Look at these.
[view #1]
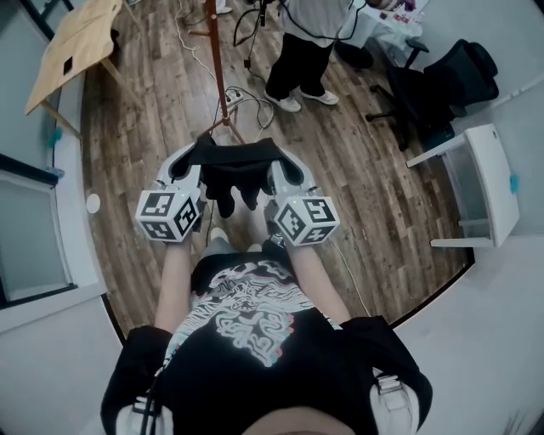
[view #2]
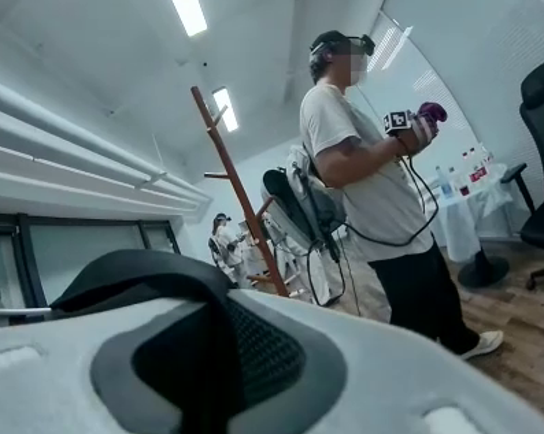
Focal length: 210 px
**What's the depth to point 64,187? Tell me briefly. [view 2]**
Around 115.4 centimetres.

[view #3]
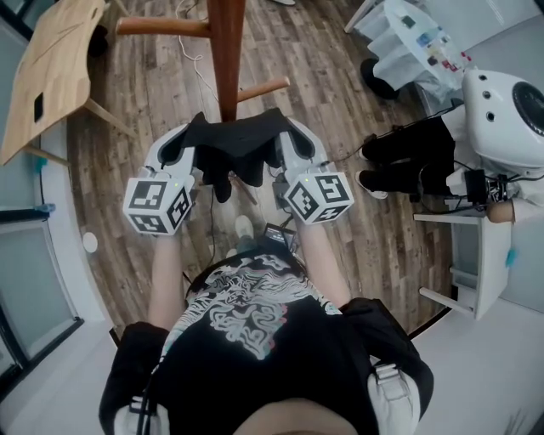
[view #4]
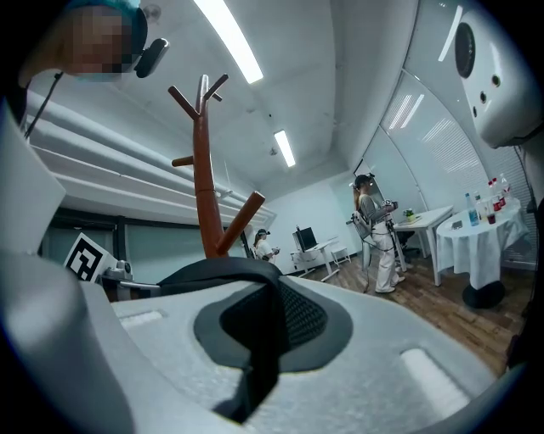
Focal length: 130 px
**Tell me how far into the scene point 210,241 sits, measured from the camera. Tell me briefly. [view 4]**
Roughly 16.2 centimetres from the viewpoint.

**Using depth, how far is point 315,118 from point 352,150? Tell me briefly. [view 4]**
Best guess: 136.8 centimetres.

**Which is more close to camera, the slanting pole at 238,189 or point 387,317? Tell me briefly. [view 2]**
The slanting pole at 238,189, by the look of it.

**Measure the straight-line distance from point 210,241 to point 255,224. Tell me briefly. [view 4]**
Looks like 353.1 centimetres.

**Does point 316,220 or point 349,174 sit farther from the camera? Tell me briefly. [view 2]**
point 316,220

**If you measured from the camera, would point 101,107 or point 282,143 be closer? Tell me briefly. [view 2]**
Point 101,107, by the look of it.

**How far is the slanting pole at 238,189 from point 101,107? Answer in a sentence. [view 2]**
They're about 272.2 centimetres apart.

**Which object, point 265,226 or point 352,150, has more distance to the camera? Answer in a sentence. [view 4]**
Point 265,226 is the farther one.

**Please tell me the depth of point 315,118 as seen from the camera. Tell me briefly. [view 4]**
253.3 centimetres, roughly.

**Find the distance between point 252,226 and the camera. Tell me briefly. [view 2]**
Somewhere near 71.5 centimetres.

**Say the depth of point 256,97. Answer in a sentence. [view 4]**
I'd say 172.2 centimetres.

